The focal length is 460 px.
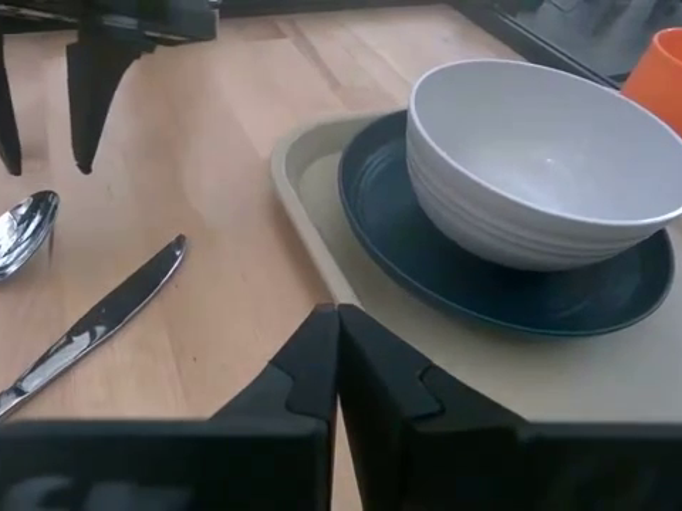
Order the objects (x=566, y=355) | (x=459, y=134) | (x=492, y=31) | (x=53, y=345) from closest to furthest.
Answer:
(x=53, y=345) → (x=566, y=355) → (x=459, y=134) → (x=492, y=31)

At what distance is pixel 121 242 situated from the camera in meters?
0.258

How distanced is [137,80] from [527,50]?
1.311ft

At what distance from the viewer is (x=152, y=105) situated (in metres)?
0.353

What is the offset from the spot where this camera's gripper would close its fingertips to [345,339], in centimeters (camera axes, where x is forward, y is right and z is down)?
(-1.6, 0.1, -0.1)

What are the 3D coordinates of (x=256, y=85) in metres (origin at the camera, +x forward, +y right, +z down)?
(0.395, -0.074, -0.148)

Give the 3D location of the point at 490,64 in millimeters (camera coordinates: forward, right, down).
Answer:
(295, 92, -118)

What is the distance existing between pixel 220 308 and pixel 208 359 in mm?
31

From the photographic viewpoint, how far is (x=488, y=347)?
24.9 centimetres

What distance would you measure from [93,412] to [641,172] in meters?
0.307

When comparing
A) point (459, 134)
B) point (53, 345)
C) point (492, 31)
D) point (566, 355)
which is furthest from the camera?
point (492, 31)

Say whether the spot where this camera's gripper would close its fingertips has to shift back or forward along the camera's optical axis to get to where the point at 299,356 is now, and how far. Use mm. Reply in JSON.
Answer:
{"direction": "back", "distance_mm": 32}

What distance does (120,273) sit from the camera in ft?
0.796

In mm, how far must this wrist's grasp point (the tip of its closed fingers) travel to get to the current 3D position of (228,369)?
121

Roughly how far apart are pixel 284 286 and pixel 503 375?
120 millimetres

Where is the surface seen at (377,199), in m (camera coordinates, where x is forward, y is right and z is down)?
(0.290, 0.022, -0.035)

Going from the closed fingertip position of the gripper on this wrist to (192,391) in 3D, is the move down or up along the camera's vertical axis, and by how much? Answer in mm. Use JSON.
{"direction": "down", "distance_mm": 43}

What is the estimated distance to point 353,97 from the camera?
0.405 m

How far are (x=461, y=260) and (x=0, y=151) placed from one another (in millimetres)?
263

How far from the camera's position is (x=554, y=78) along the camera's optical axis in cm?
29.9

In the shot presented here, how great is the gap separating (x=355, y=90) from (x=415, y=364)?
374 mm

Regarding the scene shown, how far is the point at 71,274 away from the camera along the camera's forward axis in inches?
9.32

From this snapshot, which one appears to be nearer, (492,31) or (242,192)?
(242,192)

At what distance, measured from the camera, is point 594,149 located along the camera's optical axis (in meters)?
0.297

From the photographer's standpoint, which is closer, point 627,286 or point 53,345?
point 53,345

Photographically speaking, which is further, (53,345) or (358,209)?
(358,209)

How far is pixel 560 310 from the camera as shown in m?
0.267
